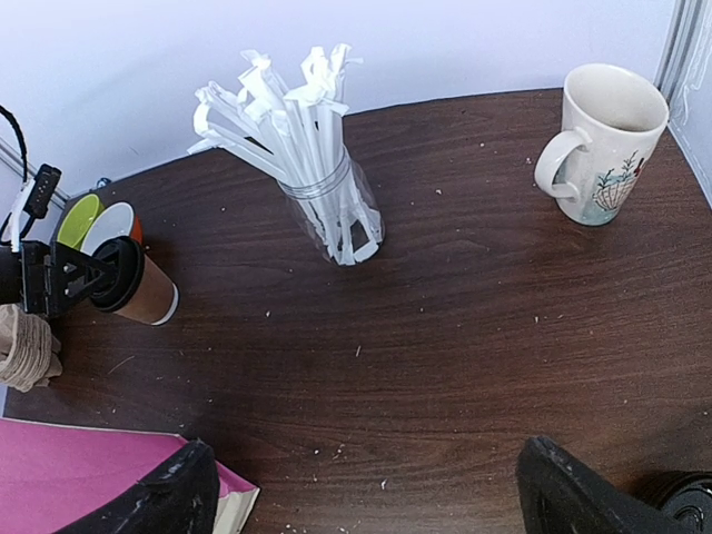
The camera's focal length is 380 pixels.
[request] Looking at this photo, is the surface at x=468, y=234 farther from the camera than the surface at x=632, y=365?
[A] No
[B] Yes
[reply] B
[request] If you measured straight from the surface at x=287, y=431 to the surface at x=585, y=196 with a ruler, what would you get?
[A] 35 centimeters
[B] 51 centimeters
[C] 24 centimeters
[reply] A
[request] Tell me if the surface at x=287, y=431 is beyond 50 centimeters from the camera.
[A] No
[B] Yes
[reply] A
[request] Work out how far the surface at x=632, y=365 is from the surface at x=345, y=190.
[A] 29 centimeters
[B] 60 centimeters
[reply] A
